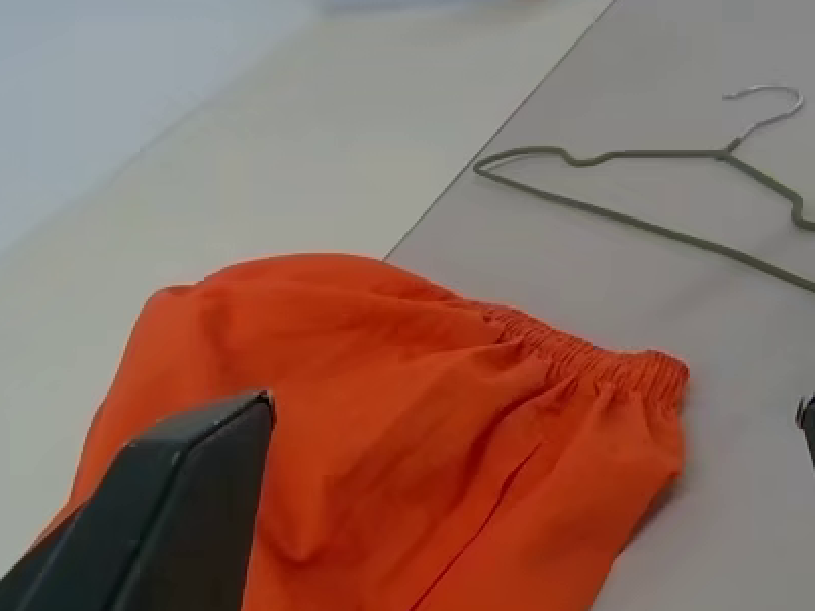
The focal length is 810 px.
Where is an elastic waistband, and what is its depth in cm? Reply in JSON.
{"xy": [650, 373], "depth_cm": 34.6}
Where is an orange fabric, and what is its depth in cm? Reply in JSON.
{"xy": [470, 458], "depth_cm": 33.6}
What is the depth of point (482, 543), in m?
0.303
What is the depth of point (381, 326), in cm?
38.9
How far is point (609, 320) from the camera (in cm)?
41.0
